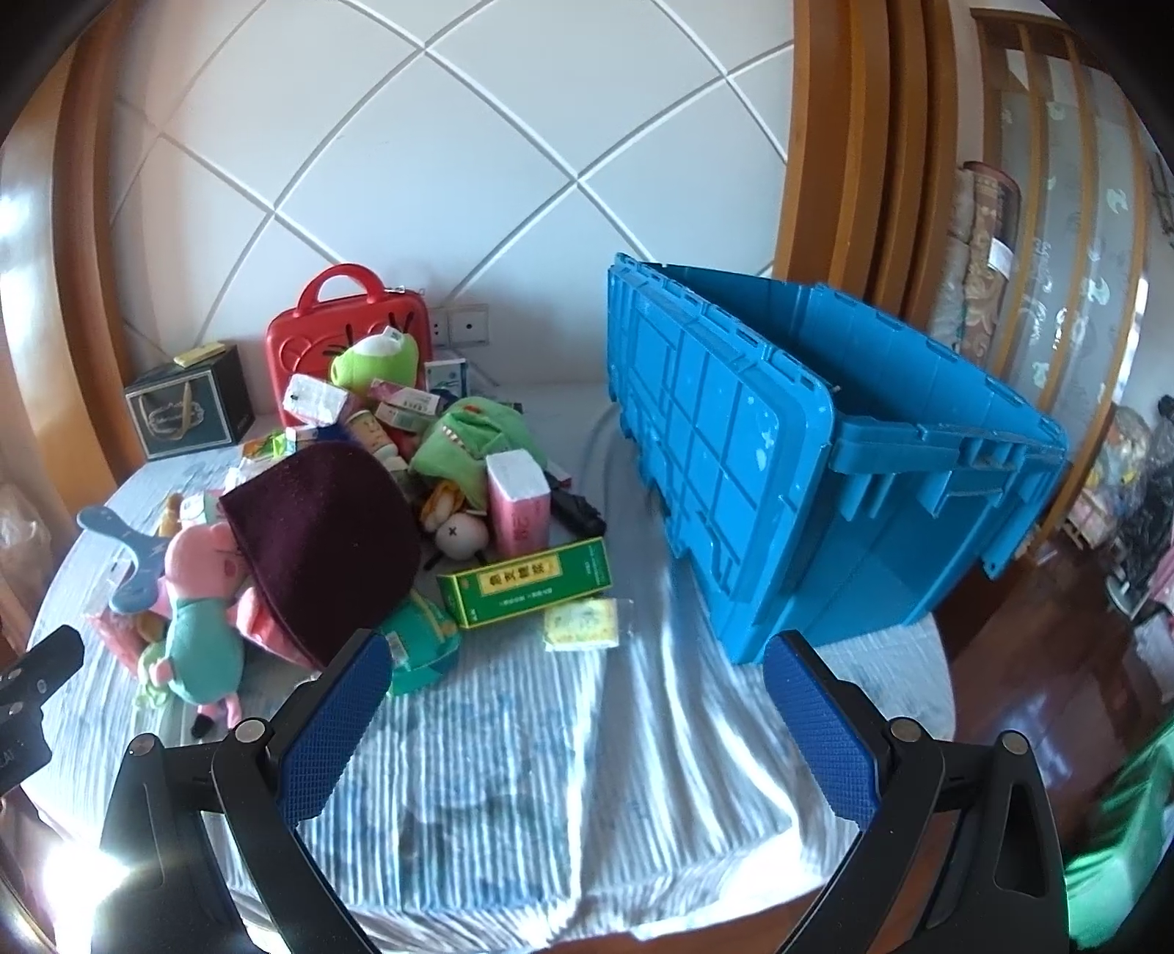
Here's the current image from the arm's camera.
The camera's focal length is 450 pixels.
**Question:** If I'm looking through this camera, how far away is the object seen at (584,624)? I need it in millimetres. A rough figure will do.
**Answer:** 434 mm

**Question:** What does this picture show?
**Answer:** A two-fingered gripper faces a cloth-covered table with a jumbled pile of toys and boxes on the left and a large blue plastic crate on the right.

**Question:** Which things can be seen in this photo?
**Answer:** There are soft toys, small boxes, a red case with a handle, a dark purple item and a big blue bin on a cloth-covered table.

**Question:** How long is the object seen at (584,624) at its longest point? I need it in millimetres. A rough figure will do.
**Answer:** 76 mm

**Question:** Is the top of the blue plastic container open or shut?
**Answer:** The top is open.

